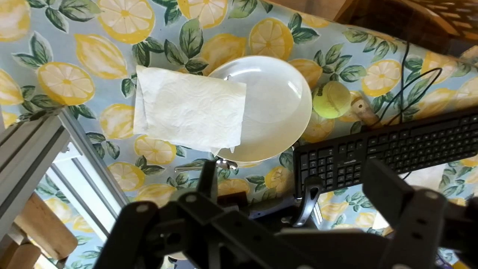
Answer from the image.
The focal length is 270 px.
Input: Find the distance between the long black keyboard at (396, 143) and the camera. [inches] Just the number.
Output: 23.2
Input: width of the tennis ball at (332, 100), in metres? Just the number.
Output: 0.065
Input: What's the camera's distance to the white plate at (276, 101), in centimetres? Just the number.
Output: 50.8
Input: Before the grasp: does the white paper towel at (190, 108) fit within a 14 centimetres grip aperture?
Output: no
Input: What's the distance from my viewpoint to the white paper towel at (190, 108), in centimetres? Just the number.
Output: 46.6
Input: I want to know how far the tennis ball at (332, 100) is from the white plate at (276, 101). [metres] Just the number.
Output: 0.098
